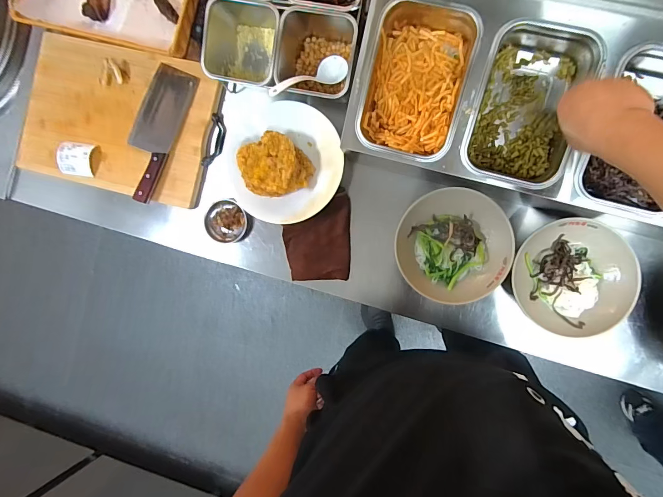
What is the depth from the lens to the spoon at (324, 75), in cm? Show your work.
Opposite edges: (269, 89), (348, 69)
Actual size parallel to the image plane ≈ 15.1 cm
Size in the image = √((348 − 269)² + (89 − 69)²) = 81 px
Focal length ≈ 360 px
Distance from the camera = focal length × actual size ÷ size in the image = 360 × 15.1 ÷ 81 = 67.1 cm
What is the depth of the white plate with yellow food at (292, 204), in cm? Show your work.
Opposite edges: (285, 100), (285, 224)
Actual size parallel to the image plane ≈ 24.2 cm
Size in the image = 224 − 100 = 124 px
Distance from the camera = focal length × actual size ÷ size in the image = 360 × 24.2 ÷ 124 = 70.3 cm
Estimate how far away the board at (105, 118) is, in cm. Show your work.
Opposite edges: (29, 97), (210, 140)
Actual size parallel to the image plane ≈ 38.6 cm
Size in the image = √((210 − 29)² + (140 − 97)²) = 186 px
Distance from the camera = focal length × actual size ÷ size in the image = 360 × 38.6 ÷ 186 = 74.7 cm
